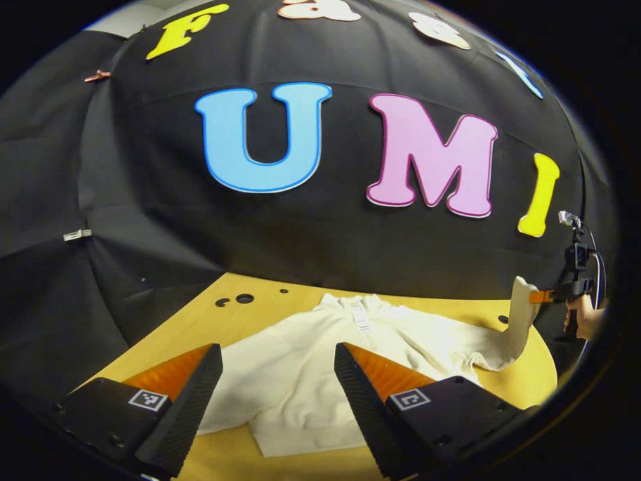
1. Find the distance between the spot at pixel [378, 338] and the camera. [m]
I'd say 0.473 metres.
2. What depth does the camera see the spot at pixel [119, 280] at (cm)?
Roughly 52.4 centimetres from the viewpoint.
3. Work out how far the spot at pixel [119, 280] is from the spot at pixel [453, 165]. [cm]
It comes to 108.0 centimetres.
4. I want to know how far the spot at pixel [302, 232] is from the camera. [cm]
It's about 58.8 centimetres away.
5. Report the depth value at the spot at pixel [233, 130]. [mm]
Depth: 453 millimetres.
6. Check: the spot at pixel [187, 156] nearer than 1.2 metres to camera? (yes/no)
yes
